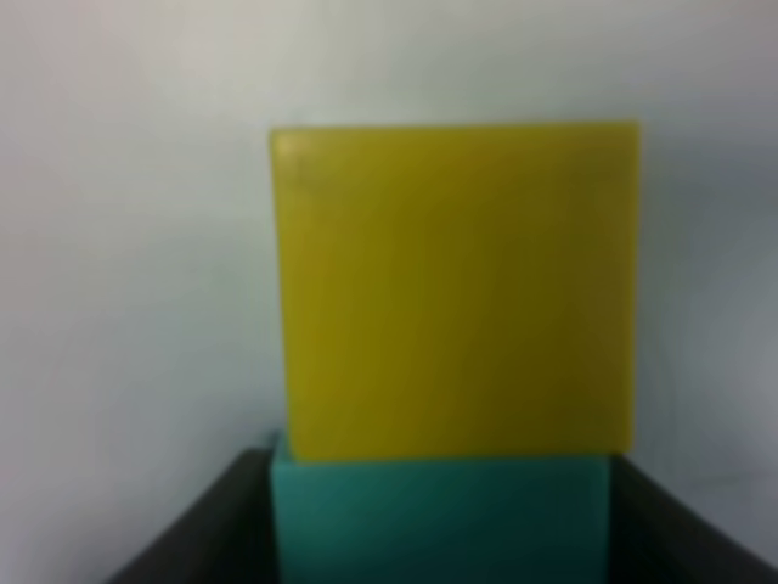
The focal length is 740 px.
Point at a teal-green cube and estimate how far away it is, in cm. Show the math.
Position in the image: (438, 517)
Edge pixels: (274, 515), (608, 522)
Apparent size = sqrt((608 - 274)**2 + (522 - 515)**2) = 334 px
Actual size ~ 4.4 cm
Depth = focal length * actual size / apparent size = 740 * 4.4 / 334 = 9.7 cm
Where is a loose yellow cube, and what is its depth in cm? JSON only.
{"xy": [456, 286], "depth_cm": 9.0}
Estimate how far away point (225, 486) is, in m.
0.10
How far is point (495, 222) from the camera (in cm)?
8.9
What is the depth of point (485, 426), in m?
0.09
